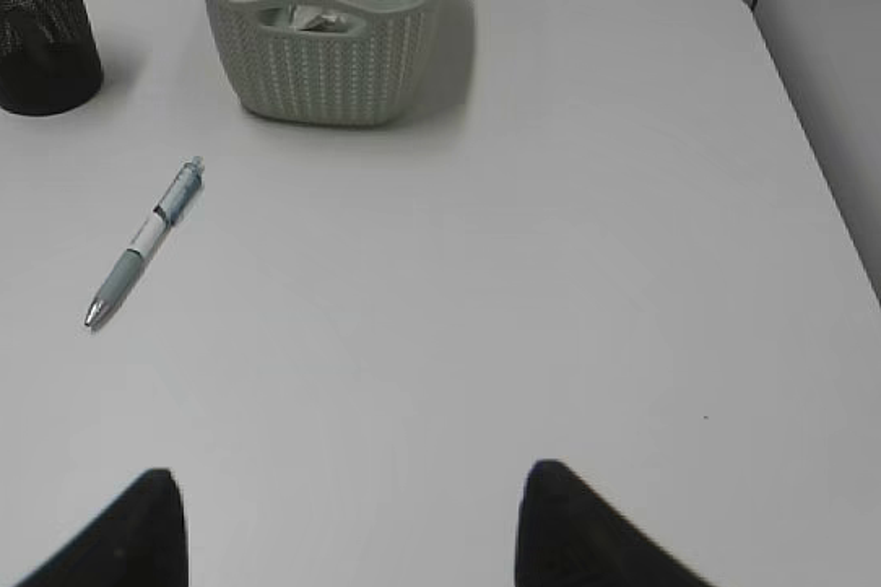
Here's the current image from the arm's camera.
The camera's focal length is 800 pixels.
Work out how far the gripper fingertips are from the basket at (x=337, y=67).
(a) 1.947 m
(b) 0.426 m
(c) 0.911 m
b
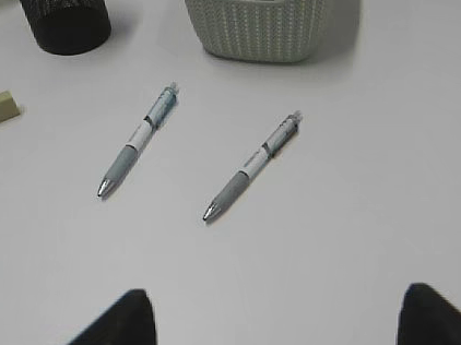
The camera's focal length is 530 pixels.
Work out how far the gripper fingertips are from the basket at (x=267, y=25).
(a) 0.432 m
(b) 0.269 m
a
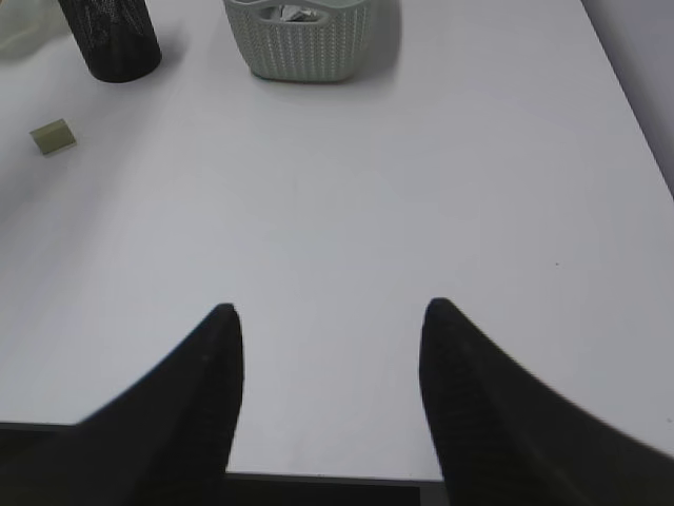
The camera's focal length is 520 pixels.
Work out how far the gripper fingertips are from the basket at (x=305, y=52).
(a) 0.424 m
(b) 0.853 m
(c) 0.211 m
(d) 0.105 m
a
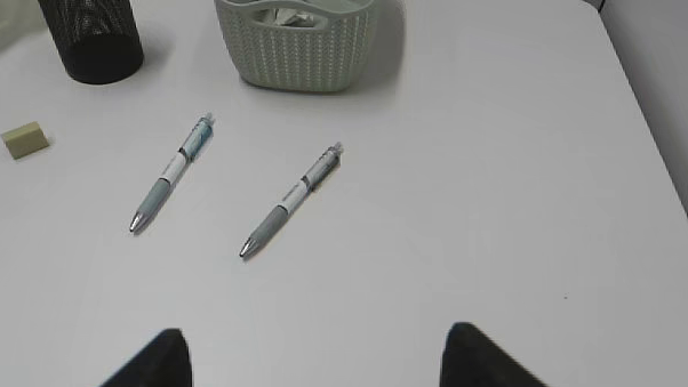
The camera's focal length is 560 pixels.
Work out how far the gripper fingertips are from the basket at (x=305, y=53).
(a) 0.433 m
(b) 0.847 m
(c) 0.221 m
a
